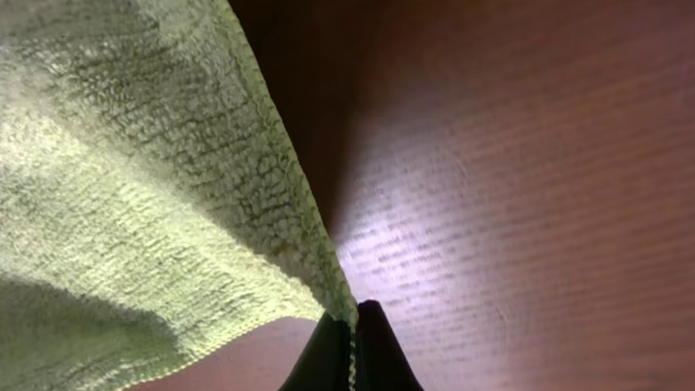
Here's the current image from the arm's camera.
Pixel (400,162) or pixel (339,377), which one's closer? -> pixel (339,377)
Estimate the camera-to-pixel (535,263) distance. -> about 14.6 centimetres
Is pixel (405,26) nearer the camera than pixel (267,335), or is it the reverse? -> pixel (405,26)
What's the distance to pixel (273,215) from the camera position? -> about 12.0 centimetres
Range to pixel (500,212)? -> about 13.7 centimetres
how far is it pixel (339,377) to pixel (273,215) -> about 6.3 centimetres
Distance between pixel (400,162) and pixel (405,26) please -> about 4.1 centimetres
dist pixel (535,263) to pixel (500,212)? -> about 2.5 centimetres
